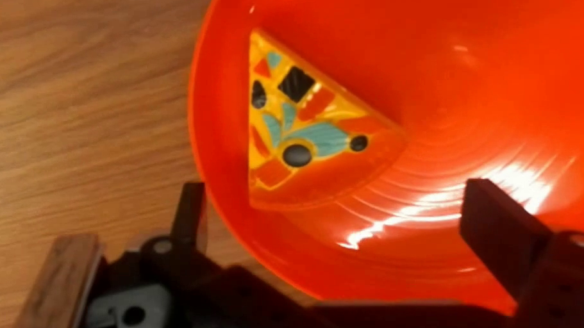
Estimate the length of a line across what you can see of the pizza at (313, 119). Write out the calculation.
Physical span ≈ 5.6 cm
Edge pixels: (248, 119), (389, 119)
Span in the image = 389 − 248 = 141 px
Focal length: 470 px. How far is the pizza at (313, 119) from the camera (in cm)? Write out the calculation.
Depth = focal length × physical span / span in the image = 470 × 5.6 / 141 = 18.7 cm
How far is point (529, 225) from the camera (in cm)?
12.8
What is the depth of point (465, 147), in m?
0.20
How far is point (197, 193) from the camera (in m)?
0.14
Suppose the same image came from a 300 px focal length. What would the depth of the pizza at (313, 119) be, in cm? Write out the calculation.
Depth = focal length × physical span / span in the image = 300 × 5.6 / 141 = 11.9 cm
